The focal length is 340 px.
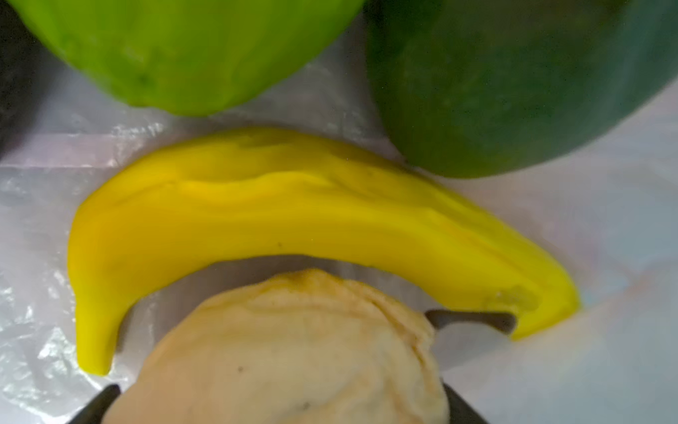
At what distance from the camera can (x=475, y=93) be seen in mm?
69

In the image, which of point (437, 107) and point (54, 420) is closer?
point (437, 107)

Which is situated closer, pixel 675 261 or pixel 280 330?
pixel 280 330

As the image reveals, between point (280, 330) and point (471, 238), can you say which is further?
point (471, 238)

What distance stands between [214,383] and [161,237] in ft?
0.116

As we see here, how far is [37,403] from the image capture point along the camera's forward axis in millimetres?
100

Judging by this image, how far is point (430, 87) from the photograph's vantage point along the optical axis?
0.240 ft

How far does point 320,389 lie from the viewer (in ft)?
0.208

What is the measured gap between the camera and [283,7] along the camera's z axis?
0.164 ft

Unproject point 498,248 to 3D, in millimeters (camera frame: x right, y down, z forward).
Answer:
(41, 9, 99)

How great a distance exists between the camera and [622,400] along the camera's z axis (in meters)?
0.156

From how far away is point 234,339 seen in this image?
66 mm

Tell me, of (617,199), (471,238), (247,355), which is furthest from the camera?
(617,199)

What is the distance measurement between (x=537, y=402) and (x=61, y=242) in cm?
18.2

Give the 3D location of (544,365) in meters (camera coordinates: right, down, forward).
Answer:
(0.075, 0.055, 0.145)

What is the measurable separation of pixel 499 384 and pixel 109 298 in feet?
0.461

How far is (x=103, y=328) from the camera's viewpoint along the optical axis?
0.085m

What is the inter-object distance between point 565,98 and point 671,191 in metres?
0.107

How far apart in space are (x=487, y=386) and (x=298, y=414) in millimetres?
106

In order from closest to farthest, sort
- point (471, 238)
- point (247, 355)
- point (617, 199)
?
1. point (247, 355)
2. point (471, 238)
3. point (617, 199)

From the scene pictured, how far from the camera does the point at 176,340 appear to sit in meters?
0.070

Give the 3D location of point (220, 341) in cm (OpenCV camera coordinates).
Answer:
(-2.5, 2.5, 6.6)

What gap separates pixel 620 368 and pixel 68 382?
20.5 cm
